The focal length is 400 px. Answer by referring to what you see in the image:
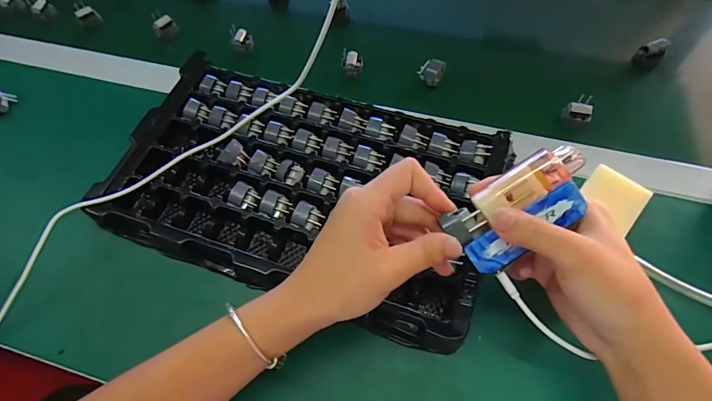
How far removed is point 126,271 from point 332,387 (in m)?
0.22

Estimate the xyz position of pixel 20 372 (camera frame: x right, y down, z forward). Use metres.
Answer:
(-0.505, 0.258, 0.604)

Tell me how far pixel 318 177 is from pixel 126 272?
19.8cm

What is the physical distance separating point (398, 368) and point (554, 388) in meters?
0.12

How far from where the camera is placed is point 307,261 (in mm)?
273

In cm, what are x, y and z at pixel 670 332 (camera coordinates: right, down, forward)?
(17.8, 7.5, 22.7)

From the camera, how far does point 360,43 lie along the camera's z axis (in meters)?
0.56

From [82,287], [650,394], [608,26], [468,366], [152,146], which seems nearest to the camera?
[650,394]

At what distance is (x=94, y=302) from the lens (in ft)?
1.17

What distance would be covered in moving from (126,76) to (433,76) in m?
1.01

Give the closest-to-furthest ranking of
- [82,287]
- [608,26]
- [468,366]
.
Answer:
[468,366]
[82,287]
[608,26]

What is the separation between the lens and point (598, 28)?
0.58 metres

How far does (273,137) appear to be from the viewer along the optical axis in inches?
16.18

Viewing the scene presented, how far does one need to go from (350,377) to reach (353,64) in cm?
34.2

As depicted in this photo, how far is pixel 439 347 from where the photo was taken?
1.079 feet

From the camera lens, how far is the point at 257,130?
0.42 metres

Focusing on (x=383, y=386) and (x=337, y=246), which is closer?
(x=337, y=246)

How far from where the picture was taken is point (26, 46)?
0.85 m

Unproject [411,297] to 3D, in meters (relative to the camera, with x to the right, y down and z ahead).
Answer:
(0.046, 0.081, 0.336)

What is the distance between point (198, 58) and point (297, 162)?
0.19m

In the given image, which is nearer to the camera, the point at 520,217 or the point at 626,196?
the point at 520,217

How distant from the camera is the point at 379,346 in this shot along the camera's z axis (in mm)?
332

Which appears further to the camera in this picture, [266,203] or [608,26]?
[608,26]
